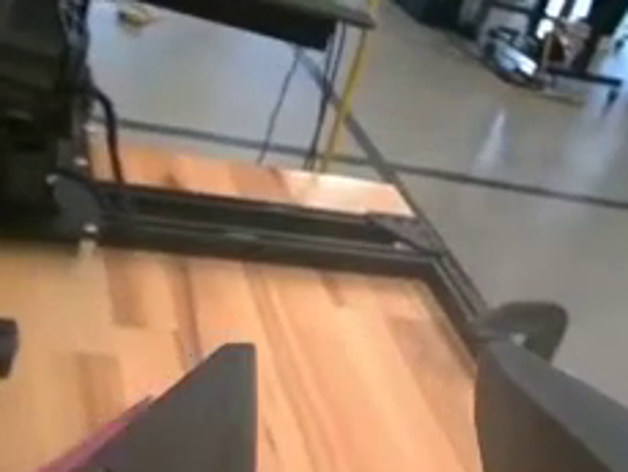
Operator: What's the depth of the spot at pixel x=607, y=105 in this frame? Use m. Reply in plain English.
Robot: It's roughly 4.70 m from the lens.
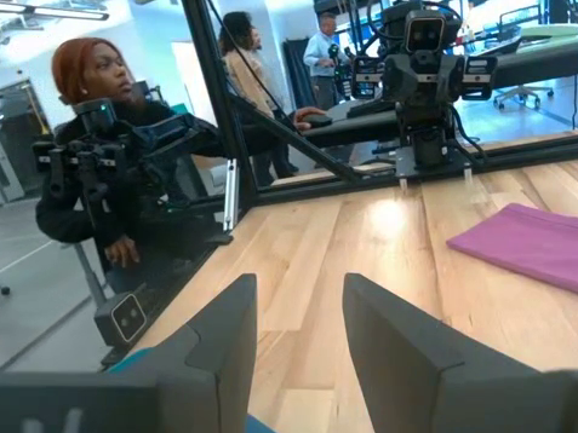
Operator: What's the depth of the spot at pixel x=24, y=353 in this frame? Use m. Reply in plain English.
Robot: It's roughly 1.96 m from the lens.
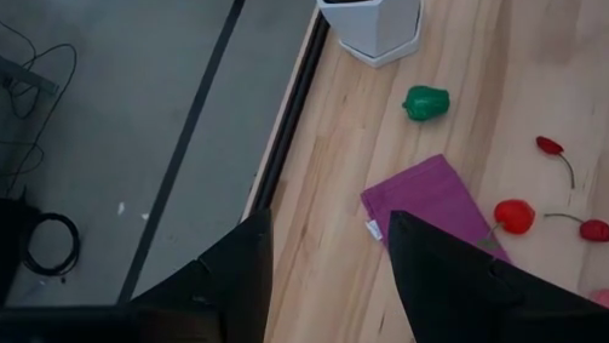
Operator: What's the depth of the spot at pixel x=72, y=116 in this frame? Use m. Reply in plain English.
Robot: It's roughly 2.22 m from the lens.
